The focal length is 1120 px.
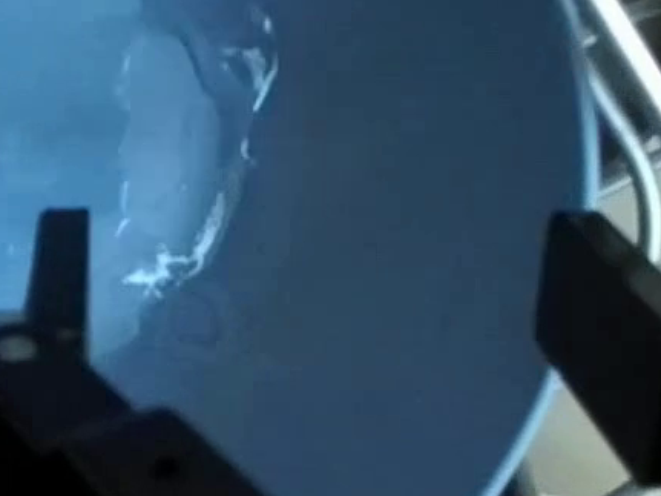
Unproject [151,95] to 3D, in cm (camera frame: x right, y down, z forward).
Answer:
(-3.6, -3.0, 22.3)

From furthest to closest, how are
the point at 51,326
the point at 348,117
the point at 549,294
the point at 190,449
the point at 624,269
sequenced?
the point at 348,117
the point at 549,294
the point at 624,269
the point at 51,326
the point at 190,449

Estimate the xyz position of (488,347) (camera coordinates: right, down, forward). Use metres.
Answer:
(0.025, 0.016, 0.194)

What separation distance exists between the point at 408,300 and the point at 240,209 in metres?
0.04

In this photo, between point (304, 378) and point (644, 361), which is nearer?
point (644, 361)

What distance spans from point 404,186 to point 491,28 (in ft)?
0.12

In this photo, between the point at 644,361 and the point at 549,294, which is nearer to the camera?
the point at 644,361

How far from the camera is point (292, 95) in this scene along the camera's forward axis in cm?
21.6

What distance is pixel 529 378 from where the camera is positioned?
0.617ft

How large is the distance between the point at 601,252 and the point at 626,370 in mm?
16

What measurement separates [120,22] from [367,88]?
0.165 feet

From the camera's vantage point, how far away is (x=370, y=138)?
0.682ft

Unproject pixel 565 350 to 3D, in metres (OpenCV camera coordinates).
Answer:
(0.032, 0.014, 0.169)

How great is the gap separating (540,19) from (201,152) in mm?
80

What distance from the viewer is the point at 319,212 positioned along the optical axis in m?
0.22

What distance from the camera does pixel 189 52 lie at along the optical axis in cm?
21.7

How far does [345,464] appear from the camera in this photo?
0.21 meters

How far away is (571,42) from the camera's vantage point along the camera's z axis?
0.17 metres

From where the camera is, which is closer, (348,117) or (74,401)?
(74,401)

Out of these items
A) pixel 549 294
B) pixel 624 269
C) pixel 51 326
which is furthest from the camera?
pixel 549 294

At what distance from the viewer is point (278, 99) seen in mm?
217

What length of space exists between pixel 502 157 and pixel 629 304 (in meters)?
0.05

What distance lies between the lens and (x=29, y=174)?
0.743 feet
